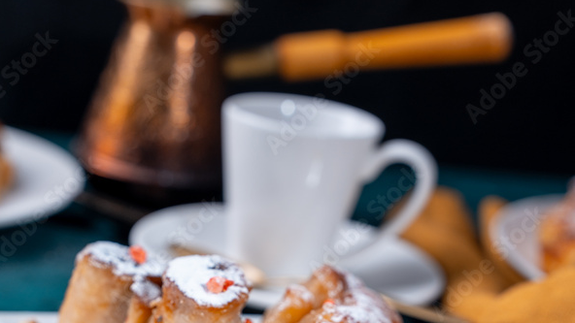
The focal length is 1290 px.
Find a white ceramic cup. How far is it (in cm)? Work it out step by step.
Location: (306, 177)
Endpoints: (224, 191), (432, 158)
Span in pixels = √((432 − 224)² + (191 − 158)²) = 211 px
Real span ≈ 8.4 cm
Depth = focal length × real span / span in pixels = 1290 × 8.4 / 211 = 51.4 cm
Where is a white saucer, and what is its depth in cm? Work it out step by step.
Location: (371, 264)
Endpoints: (135, 223), (444, 278)
Span in pixels = √((444 − 135)² + (278 − 223)²) = 314 px
Real span ≈ 13.0 cm
Depth = focal length × real span / span in pixels = 1290 × 13.0 / 314 = 53.4 cm
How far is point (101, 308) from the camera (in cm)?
41.6
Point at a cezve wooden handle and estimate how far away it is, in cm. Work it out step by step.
Location: (380, 48)
Endpoints: (224, 64), (512, 35)
Span in pixels = √((512 − 224)² + (64 − 35)²) = 289 px
Real span ≈ 12.3 cm
Depth = focal length × real span / span in pixels = 1290 × 12.3 / 289 = 54.9 cm
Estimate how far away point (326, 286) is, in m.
0.43
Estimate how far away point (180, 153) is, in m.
0.55
